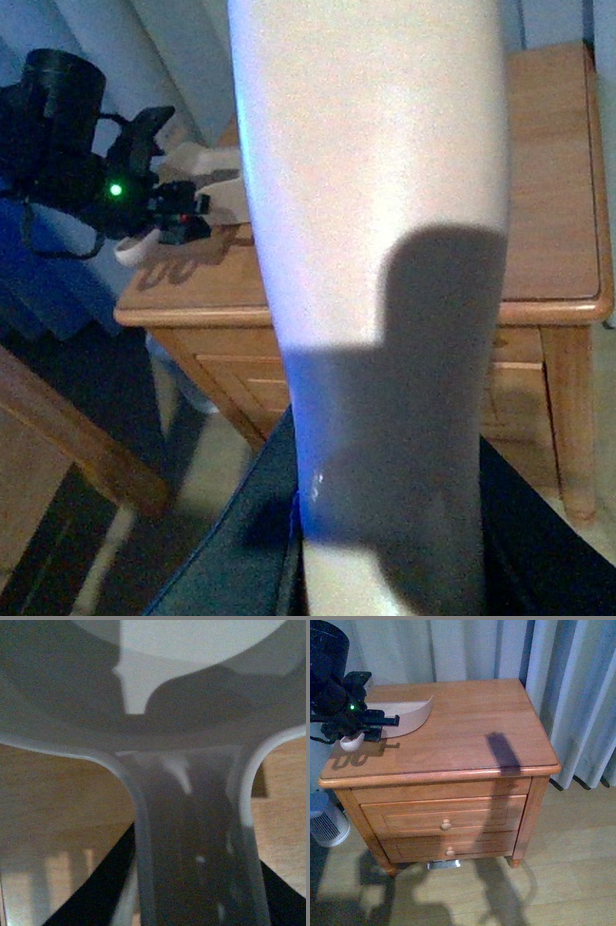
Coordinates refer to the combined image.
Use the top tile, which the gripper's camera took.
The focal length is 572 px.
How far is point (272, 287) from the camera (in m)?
0.076
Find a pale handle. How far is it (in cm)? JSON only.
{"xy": [363, 145], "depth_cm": 6.8}
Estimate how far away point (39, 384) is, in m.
0.771
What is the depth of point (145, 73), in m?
0.767
